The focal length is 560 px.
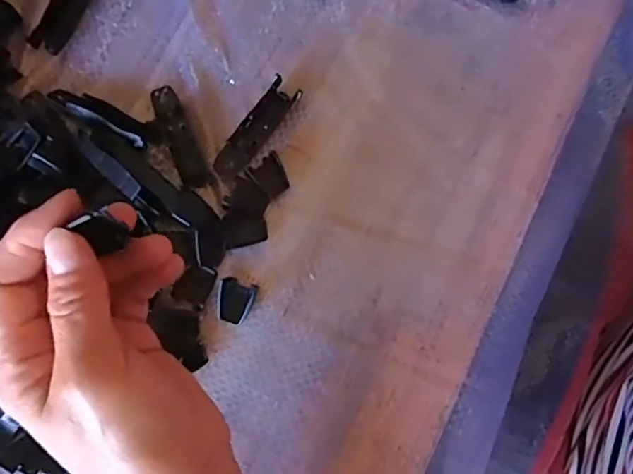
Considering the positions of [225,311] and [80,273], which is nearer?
[80,273]

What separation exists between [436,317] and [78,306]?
18.2 centimetres

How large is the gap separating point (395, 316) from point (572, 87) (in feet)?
0.569

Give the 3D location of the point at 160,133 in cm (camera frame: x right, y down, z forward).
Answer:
(-8.8, -5.8, 31.7)

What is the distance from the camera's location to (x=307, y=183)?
0.317 m

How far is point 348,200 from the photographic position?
315mm

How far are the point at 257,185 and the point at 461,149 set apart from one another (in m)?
0.119

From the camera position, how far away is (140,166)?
0.990 ft

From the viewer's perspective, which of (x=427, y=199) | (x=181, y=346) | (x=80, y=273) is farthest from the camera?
(x=427, y=199)

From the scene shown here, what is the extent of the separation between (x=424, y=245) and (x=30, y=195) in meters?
0.216

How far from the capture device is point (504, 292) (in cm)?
30.4

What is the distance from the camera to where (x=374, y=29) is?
1.112 feet

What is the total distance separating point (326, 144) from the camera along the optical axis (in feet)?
1.060

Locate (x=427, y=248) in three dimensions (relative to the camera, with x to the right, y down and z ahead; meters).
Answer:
(0.061, 0.006, 0.306)

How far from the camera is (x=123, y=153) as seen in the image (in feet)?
0.990

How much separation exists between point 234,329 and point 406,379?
9.4 centimetres

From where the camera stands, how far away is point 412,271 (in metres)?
0.304

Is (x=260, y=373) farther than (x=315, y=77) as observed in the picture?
No

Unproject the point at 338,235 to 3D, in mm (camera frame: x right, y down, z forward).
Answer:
(12, -1, 309)

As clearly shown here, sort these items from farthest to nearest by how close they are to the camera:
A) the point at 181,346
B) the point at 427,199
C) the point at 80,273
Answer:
the point at 427,199 → the point at 181,346 → the point at 80,273

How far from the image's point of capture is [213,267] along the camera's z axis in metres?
0.302

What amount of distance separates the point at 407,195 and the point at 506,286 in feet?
0.239

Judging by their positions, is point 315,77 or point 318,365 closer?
point 318,365
